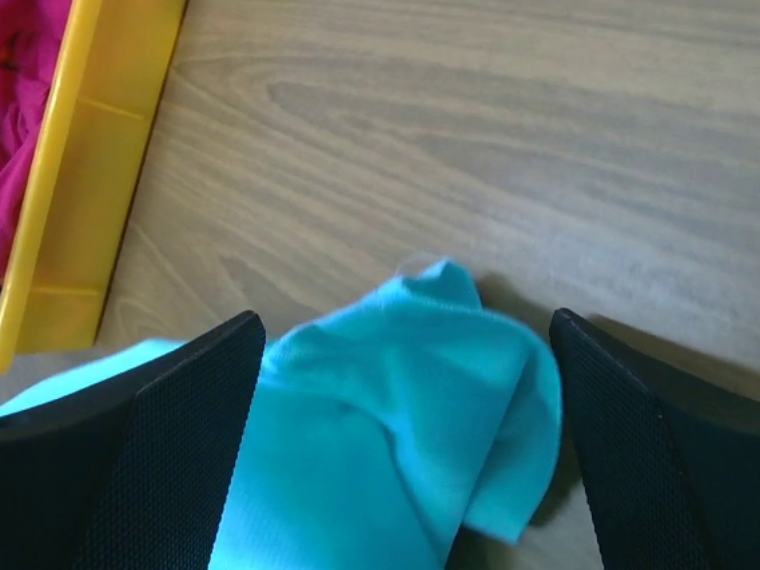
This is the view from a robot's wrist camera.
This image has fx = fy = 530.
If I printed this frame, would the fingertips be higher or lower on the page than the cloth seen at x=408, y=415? Higher.
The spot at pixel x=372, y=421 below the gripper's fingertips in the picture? Yes.
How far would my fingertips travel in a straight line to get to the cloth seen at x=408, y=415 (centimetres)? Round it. About 3 centimetres.
